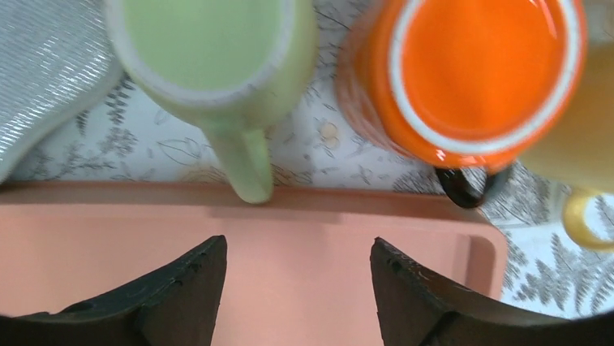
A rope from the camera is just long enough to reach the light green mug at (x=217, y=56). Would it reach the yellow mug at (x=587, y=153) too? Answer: No.
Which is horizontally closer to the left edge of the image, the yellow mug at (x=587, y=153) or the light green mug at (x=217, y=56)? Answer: The light green mug.
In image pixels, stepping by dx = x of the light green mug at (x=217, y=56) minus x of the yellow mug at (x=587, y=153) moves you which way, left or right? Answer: Left.
